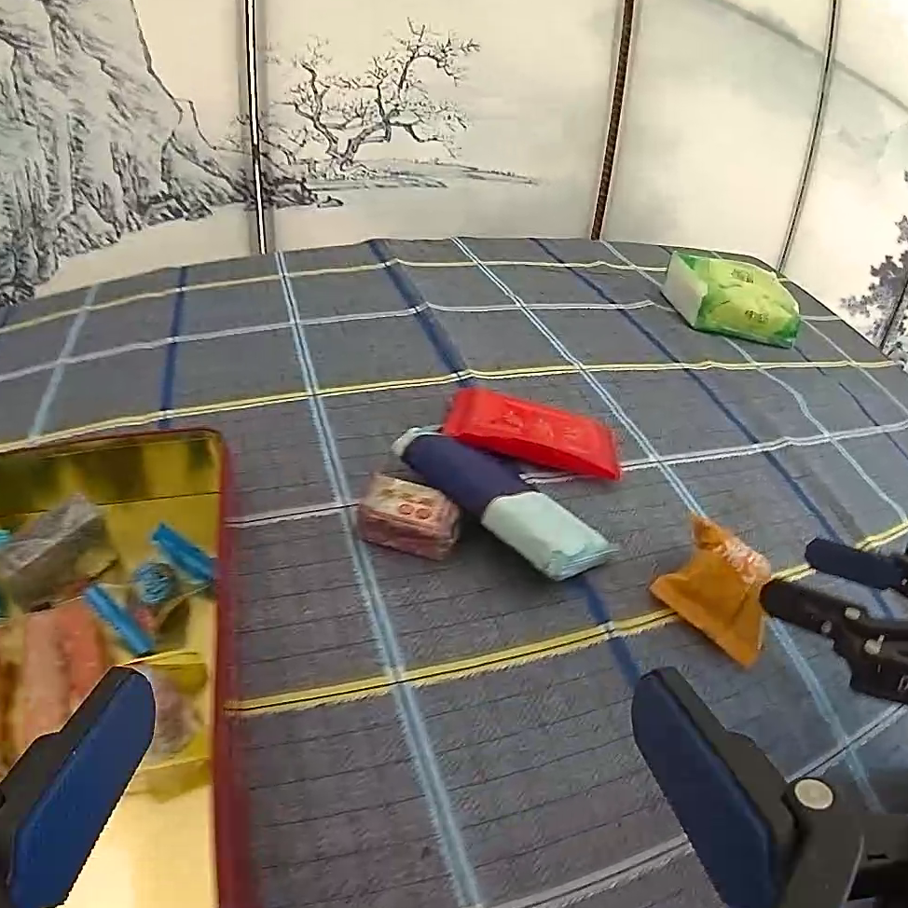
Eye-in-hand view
Measuring each object's horizontal distance from the right edge of the image, which is farther, the grey packet at pixel (51, 543) or the small pink-brown block at pixel (410, 517)?
the grey packet
If you push the grey packet at pixel (51, 543) toward the centre of the photo, on which side of it are you, right or left?
left
Is more or less of the red toffee tin at pixel (181, 841) found on the photo's left half than on its right half?
more
To slip past the red toffee tin at pixel (181, 841) without contact, should the gripper travel along the right or left part of the frame?
right
